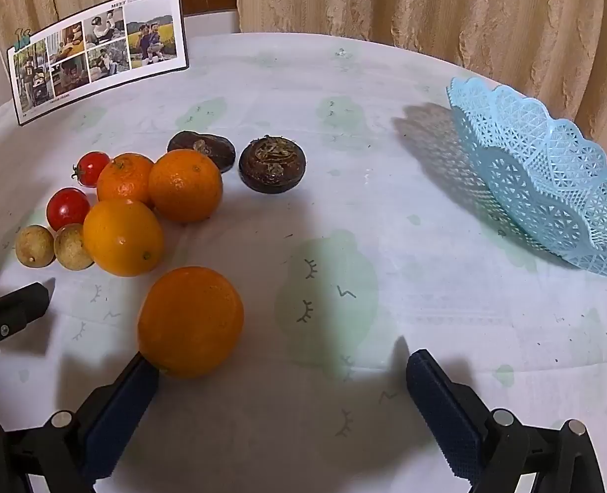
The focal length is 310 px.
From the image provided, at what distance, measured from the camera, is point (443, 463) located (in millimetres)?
85

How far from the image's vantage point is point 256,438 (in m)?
0.091

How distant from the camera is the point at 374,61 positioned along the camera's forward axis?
37.5 cm

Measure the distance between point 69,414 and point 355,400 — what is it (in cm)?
9.6

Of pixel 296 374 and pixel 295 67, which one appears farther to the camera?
pixel 295 67

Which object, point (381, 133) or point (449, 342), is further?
point (381, 133)

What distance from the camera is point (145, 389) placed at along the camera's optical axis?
8.7 centimetres

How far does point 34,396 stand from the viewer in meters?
0.086

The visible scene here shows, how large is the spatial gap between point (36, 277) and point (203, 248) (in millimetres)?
108

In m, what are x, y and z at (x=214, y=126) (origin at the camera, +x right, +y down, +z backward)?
(-0.070, -0.098, -0.226)

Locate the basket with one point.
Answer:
[560, 178]

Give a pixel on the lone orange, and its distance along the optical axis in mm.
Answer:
(190,321), 92 mm

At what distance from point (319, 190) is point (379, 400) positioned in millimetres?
118

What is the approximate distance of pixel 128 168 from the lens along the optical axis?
0.461 ft

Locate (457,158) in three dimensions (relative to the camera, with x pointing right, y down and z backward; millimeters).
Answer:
(123, -72, -216)

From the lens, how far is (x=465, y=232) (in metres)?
0.162

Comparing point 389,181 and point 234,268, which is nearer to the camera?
point 234,268

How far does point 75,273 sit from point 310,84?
0.278m

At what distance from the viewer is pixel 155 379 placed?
0.310ft
